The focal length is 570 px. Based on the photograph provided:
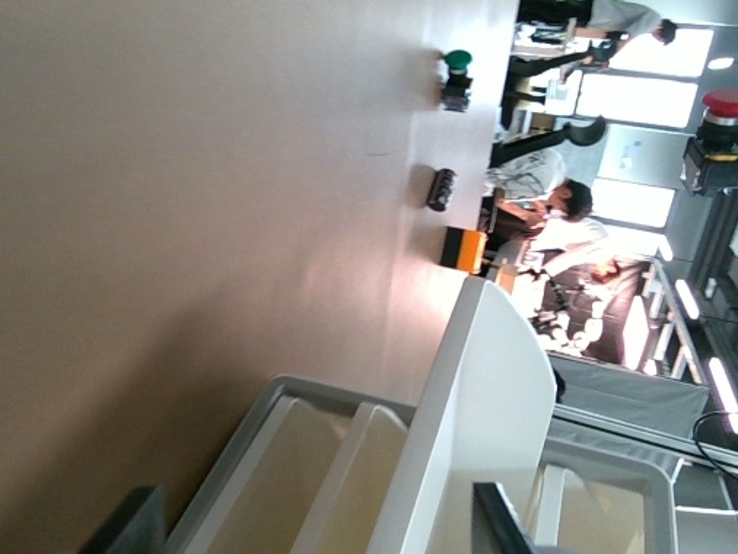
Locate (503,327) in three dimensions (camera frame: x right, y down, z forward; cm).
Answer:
(7.1, 2.6, 29.8)

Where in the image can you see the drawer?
[308,499]

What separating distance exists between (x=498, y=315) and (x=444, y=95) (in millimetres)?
584

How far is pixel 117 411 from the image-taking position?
28.0 cm

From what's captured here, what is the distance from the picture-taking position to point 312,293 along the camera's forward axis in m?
0.499

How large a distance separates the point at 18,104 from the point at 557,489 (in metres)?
0.364

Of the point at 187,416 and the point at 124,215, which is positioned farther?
the point at 187,416

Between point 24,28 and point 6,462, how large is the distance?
16.5 centimetres

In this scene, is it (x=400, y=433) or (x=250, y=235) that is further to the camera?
(x=400, y=433)

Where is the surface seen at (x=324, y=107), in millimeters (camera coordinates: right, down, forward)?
(-35, -132, 441)

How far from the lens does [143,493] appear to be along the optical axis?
0.142 metres

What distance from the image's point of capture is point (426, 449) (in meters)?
0.229

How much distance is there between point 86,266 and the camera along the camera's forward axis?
24.1 cm

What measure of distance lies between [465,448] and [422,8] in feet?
1.687

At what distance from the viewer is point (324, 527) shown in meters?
0.334

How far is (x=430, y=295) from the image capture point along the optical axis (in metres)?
1.109

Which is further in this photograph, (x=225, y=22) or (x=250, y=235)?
(x=250, y=235)

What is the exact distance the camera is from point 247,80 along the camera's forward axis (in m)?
0.330
